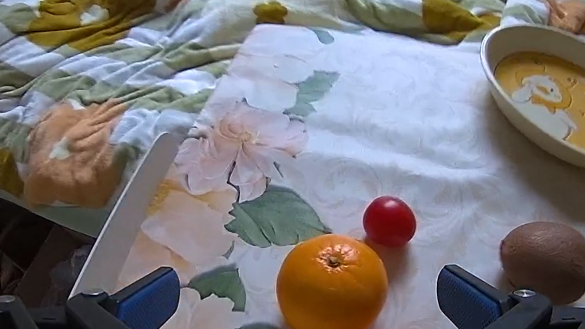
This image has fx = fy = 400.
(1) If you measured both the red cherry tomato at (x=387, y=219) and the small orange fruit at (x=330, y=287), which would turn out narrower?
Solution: the red cherry tomato
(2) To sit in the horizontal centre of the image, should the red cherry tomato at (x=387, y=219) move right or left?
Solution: left
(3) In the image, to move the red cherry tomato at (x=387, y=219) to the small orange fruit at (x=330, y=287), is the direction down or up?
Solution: down
